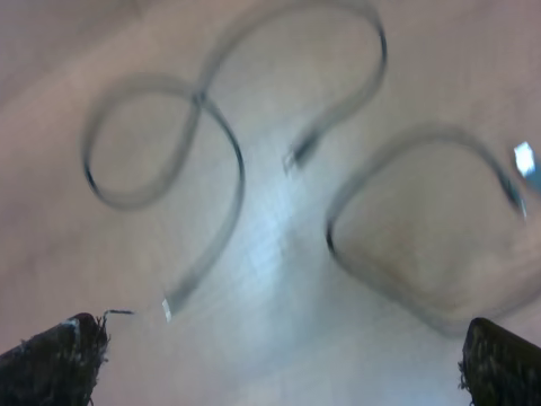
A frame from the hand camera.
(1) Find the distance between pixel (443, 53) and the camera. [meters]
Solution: 0.323 m
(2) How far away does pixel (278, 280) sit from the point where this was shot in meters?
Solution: 0.339 m
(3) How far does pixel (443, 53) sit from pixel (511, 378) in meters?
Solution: 0.321 m
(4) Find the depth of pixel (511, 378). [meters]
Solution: 0.074 m
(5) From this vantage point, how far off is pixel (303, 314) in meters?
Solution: 0.335 m
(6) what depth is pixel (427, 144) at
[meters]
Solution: 0.323 m
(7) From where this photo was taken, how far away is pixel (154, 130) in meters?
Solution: 0.363 m
